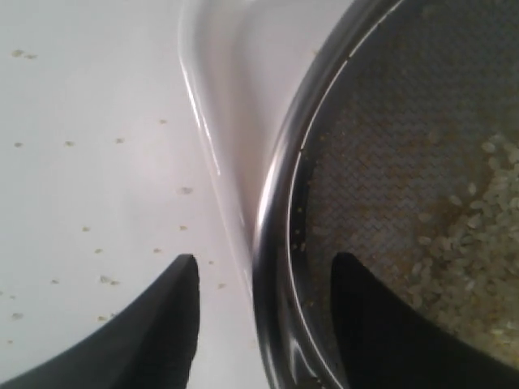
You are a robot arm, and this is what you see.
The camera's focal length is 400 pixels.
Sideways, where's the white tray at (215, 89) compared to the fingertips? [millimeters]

My estimate is 17 mm to the left.

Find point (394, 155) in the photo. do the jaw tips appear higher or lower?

In the photo, the jaw tips appear lower than point (394, 155).

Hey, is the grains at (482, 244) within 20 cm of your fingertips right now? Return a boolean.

true

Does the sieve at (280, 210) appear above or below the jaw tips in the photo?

In the photo, the sieve at (280, 210) is above the jaw tips.

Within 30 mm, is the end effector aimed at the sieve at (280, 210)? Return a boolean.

true

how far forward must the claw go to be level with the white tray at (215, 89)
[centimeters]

The white tray at (215, 89): 4.7 cm.

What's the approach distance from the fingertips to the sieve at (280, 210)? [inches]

Still 0.9 in.

